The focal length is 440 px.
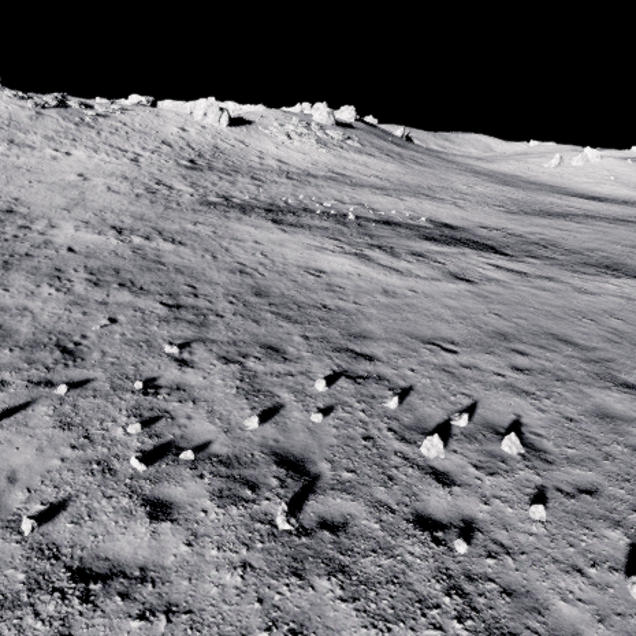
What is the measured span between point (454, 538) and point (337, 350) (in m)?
5.65

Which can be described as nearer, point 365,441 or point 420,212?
point 365,441

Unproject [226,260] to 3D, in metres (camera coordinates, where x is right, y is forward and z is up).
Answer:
(-3.28, 16.82, 2.02)

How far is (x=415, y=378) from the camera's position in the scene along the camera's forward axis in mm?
9444

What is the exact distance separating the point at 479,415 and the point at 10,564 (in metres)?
7.41

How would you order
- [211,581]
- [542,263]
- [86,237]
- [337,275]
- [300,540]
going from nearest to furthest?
1. [211,581]
2. [300,540]
3. [337,275]
4. [86,237]
5. [542,263]

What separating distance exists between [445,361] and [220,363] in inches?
204

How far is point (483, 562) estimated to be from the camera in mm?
5081

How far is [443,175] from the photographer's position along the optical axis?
174 ft

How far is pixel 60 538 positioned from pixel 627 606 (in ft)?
22.4

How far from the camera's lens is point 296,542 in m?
5.34

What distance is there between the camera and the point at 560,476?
6.60 m

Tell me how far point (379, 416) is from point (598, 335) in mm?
8514

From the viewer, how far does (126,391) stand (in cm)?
845

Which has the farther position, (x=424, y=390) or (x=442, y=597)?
(x=424, y=390)

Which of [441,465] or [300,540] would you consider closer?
[300,540]

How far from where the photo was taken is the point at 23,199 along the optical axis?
2370 centimetres

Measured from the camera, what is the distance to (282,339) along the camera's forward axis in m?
10.9

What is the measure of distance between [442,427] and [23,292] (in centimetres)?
1158

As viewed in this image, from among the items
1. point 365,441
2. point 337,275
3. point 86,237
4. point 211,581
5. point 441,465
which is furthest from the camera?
point 86,237

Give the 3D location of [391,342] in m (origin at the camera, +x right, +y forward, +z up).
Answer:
(1.94, 11.11, -0.67)

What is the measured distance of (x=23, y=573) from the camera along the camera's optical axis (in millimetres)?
4920

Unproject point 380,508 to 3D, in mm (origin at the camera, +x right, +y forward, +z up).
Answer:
(903, 5898, -2703)
